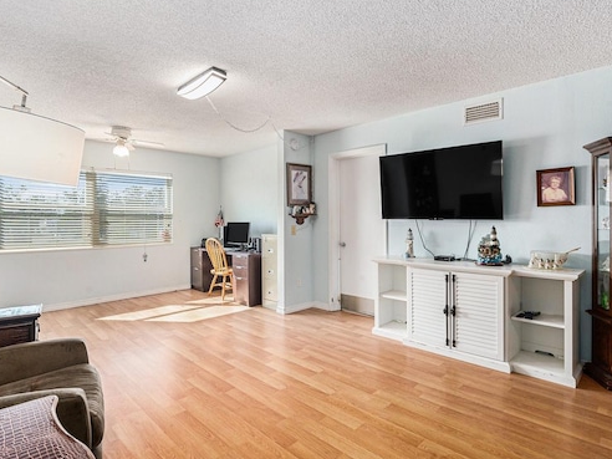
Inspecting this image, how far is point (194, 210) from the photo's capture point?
6594mm

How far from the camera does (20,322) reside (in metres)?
2.49

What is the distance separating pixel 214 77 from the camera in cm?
280

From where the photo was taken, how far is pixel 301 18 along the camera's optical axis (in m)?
2.08

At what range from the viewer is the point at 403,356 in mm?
3295

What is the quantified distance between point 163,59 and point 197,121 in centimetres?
170

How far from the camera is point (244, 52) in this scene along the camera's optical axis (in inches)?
98.3

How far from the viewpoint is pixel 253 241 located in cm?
591

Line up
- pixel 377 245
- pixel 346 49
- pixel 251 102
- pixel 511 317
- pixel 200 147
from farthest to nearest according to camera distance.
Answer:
pixel 200 147
pixel 377 245
pixel 251 102
pixel 511 317
pixel 346 49

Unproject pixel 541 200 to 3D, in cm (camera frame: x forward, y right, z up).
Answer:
(315, 213, 26)

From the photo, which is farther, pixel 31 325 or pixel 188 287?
pixel 188 287

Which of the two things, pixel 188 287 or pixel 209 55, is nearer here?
pixel 209 55

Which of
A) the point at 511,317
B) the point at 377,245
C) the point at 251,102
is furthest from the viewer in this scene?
the point at 377,245

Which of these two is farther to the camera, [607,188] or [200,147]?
[200,147]

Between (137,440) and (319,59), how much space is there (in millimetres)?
2817

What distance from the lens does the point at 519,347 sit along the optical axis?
3.22 meters

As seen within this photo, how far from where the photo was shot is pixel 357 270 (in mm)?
4845

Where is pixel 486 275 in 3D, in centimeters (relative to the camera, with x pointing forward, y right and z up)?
(304, 158, -40)

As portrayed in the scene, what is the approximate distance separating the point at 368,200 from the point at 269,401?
2941 mm

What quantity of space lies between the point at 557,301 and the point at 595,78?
190 cm

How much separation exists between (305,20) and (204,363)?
2.84 meters

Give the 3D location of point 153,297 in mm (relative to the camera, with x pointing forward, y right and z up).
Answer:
(5774, -2536, -1134)

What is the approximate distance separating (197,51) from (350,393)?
2.73m
